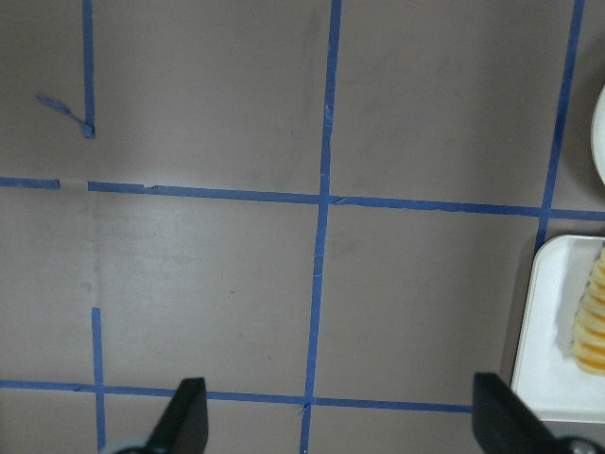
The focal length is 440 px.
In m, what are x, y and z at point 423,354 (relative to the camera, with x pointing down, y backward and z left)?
(0.144, -0.502, -0.137)

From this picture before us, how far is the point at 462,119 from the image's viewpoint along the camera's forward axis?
0.444m

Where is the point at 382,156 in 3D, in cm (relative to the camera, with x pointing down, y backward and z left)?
(-7.4, -45.2, -8.1)

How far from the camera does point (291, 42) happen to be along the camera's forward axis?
428 millimetres

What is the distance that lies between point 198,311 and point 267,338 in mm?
82

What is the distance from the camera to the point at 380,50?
0.429 metres

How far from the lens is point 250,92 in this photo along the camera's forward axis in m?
0.438

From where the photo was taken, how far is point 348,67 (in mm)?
433

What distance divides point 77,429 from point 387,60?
54.5 centimetres

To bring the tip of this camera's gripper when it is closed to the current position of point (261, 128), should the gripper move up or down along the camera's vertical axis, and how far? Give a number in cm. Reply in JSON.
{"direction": "up", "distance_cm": 16.0}

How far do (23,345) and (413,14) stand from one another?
54.8 centimetres

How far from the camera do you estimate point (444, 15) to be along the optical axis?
42.2 centimetres

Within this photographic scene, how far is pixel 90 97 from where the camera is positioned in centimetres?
43.9

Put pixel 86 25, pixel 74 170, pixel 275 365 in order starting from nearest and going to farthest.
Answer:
pixel 86 25
pixel 74 170
pixel 275 365

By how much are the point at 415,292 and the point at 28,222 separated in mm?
423

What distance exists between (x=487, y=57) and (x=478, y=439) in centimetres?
39.4

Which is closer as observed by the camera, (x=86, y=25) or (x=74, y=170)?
(x=86, y=25)

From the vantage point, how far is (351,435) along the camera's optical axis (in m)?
0.524

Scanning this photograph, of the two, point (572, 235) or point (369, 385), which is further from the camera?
point (369, 385)

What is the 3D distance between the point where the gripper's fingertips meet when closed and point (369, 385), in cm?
37.7

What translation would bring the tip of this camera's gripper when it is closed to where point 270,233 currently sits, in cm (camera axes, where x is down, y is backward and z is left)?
(-5.3, -30.9, 4.7)

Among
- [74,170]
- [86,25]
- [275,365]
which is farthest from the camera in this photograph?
[275,365]

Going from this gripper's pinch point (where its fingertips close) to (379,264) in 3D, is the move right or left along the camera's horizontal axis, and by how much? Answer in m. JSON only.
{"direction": "right", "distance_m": 0.070}

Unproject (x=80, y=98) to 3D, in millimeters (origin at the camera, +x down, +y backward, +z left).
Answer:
(-130, -439, 223)

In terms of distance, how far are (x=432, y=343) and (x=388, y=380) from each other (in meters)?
0.067

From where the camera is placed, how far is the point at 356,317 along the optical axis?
49.1cm

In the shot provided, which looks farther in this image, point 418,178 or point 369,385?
point 369,385
